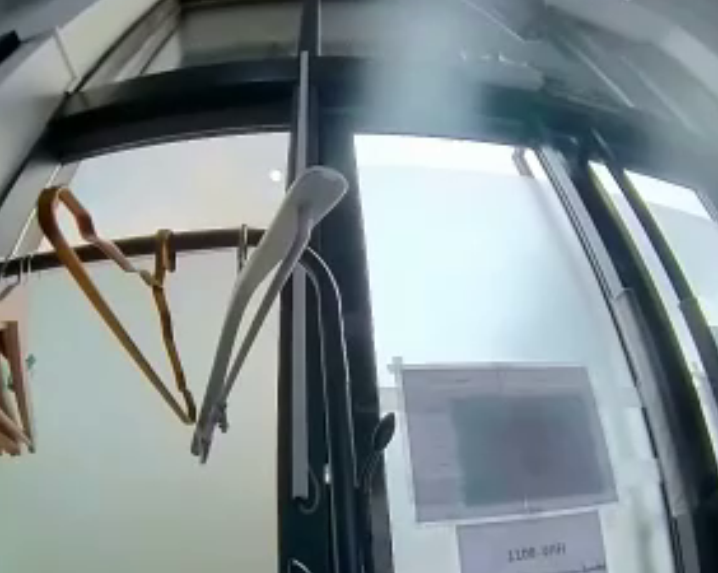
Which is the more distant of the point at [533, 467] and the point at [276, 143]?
The point at [276, 143]
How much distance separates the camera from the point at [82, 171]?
127.6 centimeters
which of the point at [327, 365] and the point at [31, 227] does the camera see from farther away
The point at [31, 227]
